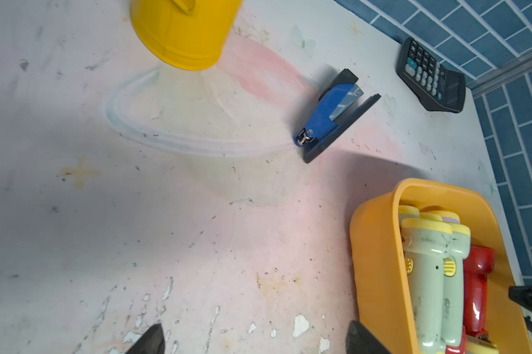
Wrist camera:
required lateral move for the yellow tray at (378, 258): right
range to the flashlights at (430, 276) from gripper tips (centimetres): 25.4
vertical gripper jog to the pen cup at (181, 18) in wrist frame (centimetres; count down as positive): -11.9
the yellow tray at (378, 258) camera depth (centimetres): 23.8
the pen cup at (181, 18) depth from viewpoint (centimetres): 18.6
fingertip-to-pen cup at (181, 18) lateral offset (centimetres; count right as positive): -5.8
